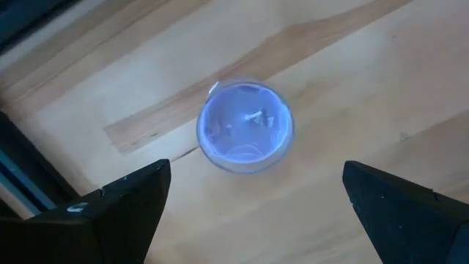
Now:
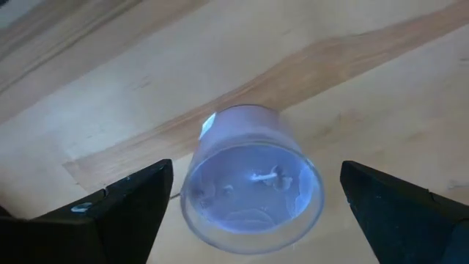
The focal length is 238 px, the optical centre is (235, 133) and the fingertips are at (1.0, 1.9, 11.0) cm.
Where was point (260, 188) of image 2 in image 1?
[251, 126]
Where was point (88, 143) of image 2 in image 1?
[124, 109]
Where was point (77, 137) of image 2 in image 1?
[116, 105]
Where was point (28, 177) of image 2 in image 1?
[75, 140]
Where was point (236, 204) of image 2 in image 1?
[234, 140]
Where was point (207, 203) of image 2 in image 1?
[214, 140]
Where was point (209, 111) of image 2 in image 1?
[213, 81]
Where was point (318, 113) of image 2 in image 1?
[293, 80]
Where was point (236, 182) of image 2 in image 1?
[234, 122]
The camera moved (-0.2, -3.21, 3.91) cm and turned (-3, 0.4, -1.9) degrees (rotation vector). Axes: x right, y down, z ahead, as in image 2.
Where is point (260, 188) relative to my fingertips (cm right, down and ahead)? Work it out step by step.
Match in image 1: (251, 126)
Lens distortion: small
Corrected for the turn = (251, 126) rotated by (3, -0.4, 1.9) degrees = (250, 114)
Parallax in y = 114 − 188 = -74 px
Pixels from centre = 114 − 133 = -19 px
Depth = (focal length × move down − pixels from centre × move ahead) ÷ parallax = (238 × (-3.21) − (-19) × 3.91) ÷ (-74) = (-763.98 − (-74.29)) ÷ (-74) = -689.69 ÷ (-74) = 9.3 cm
Right of the camera = (x − centre x) × depth ÷ focal length = (260 − 235) × 9.3 ÷ 238 = 1.0 cm
Down from the camera = (y − centre y) × depth ÷ focal length = (188 − 133) × 9.3 ÷ 238 = 2.1 cm
Offset = (right, down, depth) − fingertips = (1.0, 2.1, 9.3) − (1.0, 1.9, 11.0) = (0.0, 0.2, -1.7) cm
Between the fingers? yes
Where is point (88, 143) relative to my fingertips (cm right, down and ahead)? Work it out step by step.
Match in image 1: (124, 109)
Lens distortion: small
Corrected for the turn = (124, 109) rotated by (3, -0.4, 1.9) degrees = (122, 92)
Parallax in y = 92 − 143 = -51 px
Pixels from centre = 92 − 133 = -41 px
Depth = (focal length × move down − pixels from centre × move ahead) ÷ parallax = (238 × (-3.21) − (-41) × 3.91) ÷ (-51) = (-763.98 − (-160.31)) ÷ (-51) = -603.67 ÷ (-51) = 11.8 cm
Right of the camera = (x − centre x) × depth ÷ focal length = (88 − 235) × 11.8 ÷ 238 = -7.3 cm
Down from the camera = (y − centre y) × depth ÷ focal length = (143 − 133) × 11.8 ÷ 238 = 0.5 cm
Offset = (right, down, depth) − fingertips = (-7.3, 0.5, 11.8) − (1.0, 1.9, 11.0) = (-8.3, -1.4, 0.8) cm
Between the fingers? no
